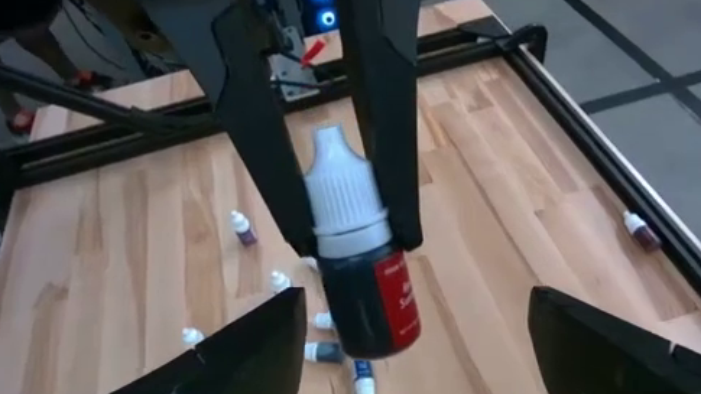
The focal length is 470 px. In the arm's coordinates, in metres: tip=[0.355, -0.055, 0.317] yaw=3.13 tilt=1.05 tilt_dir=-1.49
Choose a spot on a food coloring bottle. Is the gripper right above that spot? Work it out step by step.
Food coloring bottle: pixel (363, 264)
Spot straight below the gripper: (428, 310)
Error right in the image ≈ -0.010 m
Error up in the image ≈ -0.002 m
Image right, in the arm's axes = (cos(yaw), sin(yaw)) = (cos(3.13), sin(3.13)) = (-1.000, 0.012)
Image up, in the arm's axes = (-sin(yaw), cos(yaw)) = (-0.012, -1.000)
Move = error right * image right + error up * image up = -0.010 * (-1.000, 0.012) + (-0.002) * (-0.012, -1.000) = (0.010, 0.002) m
Target = tip + move = (0.355, -0.055) + (0.010, 0.002) = (0.365, -0.053) m
Distance to move = sqrt(0.010^2 + 0.002^2) = 0.010 m
Lined up (within 0.02 m)? 0.010 < 0.02, so yes
